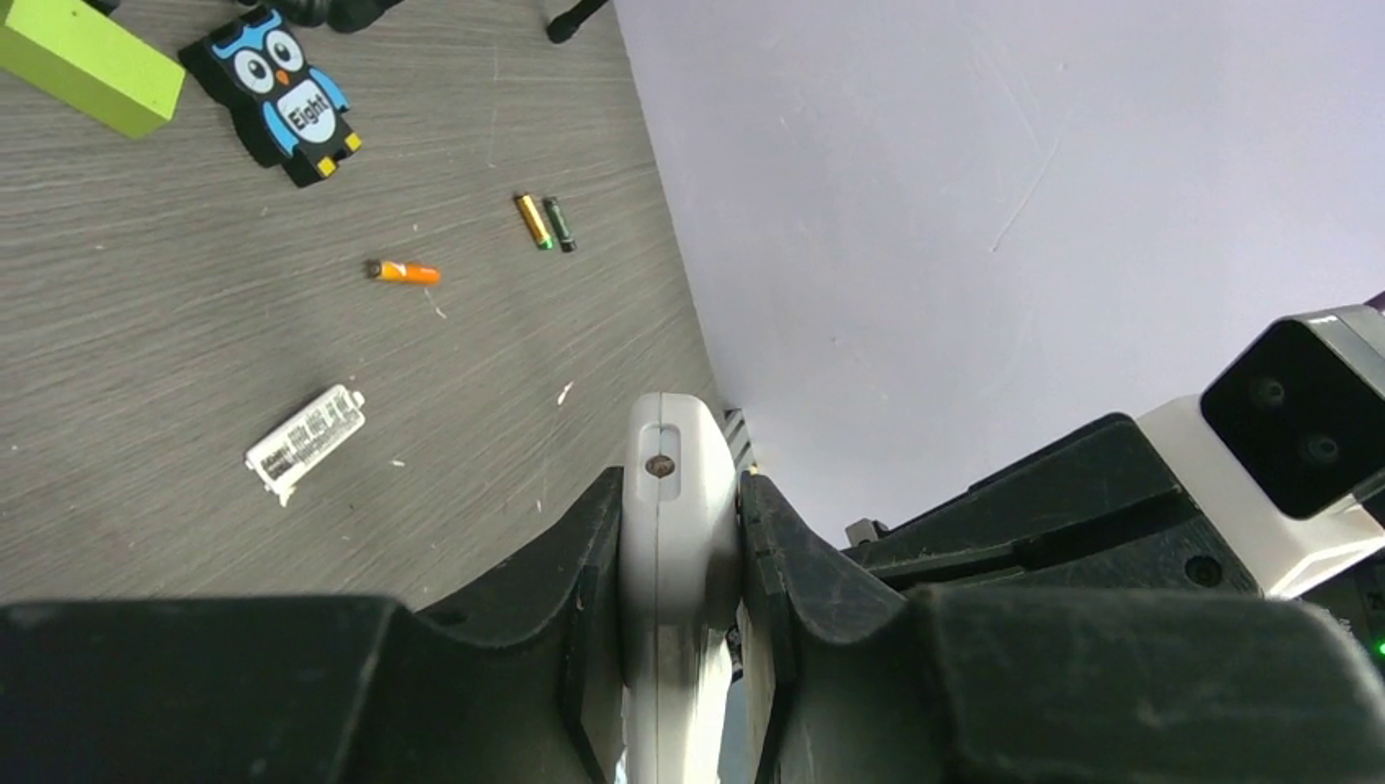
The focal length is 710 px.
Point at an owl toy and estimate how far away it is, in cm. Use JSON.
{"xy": [247, 64], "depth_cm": 30.4}
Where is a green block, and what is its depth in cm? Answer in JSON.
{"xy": [69, 49], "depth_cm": 23.9}
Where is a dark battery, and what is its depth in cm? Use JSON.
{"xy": [551, 200], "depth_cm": 53.0}
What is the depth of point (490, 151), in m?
0.479
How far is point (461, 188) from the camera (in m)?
0.449
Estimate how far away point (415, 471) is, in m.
0.384
